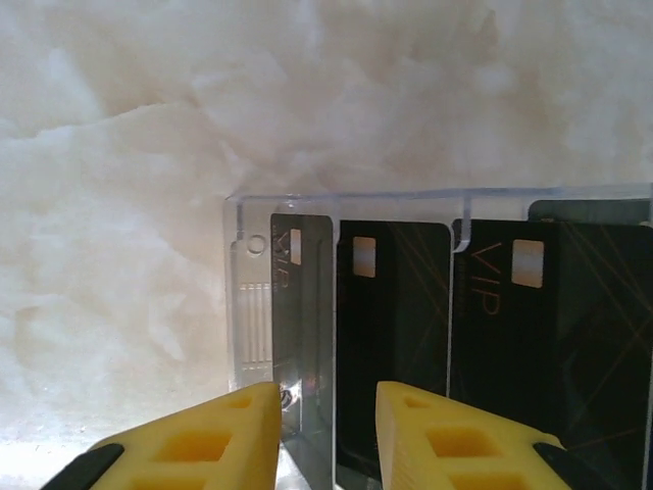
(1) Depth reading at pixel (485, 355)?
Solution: approximately 97 millimetres
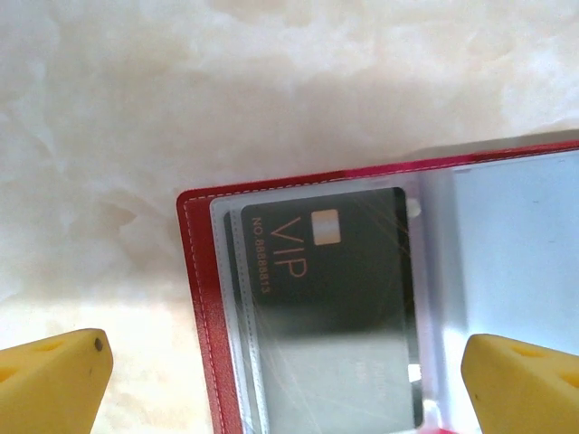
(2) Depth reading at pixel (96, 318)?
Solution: approximately 131 millimetres
